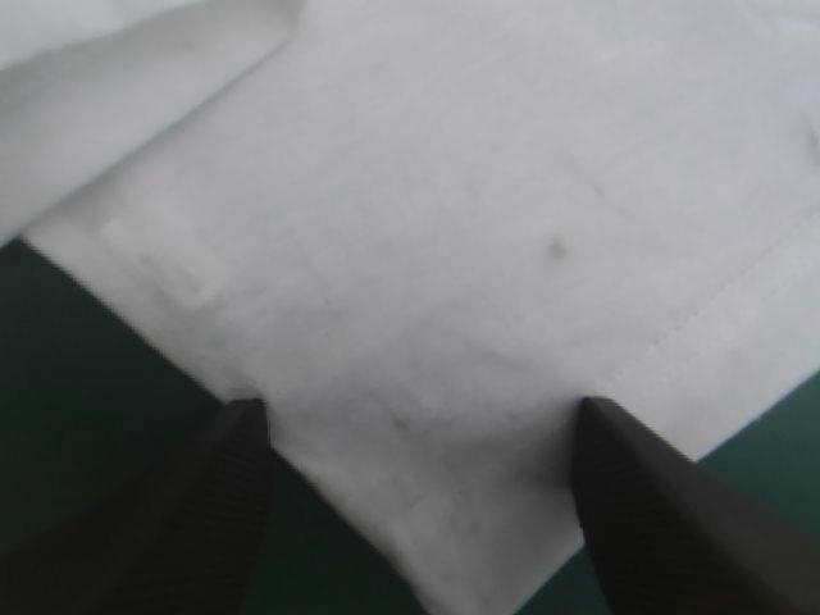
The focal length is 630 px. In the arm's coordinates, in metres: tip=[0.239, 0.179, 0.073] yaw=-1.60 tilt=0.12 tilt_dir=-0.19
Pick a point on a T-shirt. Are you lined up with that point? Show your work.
T-shirt: pixel (447, 319)
Spot straight below the gripper: (415, 444)
Error right in the picture: about 0.005 m
Error up in the picture: about 0.026 m
Picture right, in the arm's axes = (cos(yaw), sin(yaw)) = (cos(-1.60), sin(-1.60)) = (-0.029, -1.000)
Picture up, in the arm's axes = (-sin(yaw), cos(yaw)) = (1.000, -0.029)
Move = error right * picture right + error up * picture up = 0.005 * (-0.029, -1.000) + 0.026 * (1.000, -0.029) = (0.026, -0.006) m
New position = tip + move = (0.239, 0.179) + (0.026, -0.006) = (0.265, 0.173) m
Distance to move = sqrt(0.026^2 + (-0.006)^2) = 0.027 m
Lined up (within 0.02 m)? 0.027 >= 0.02, so no
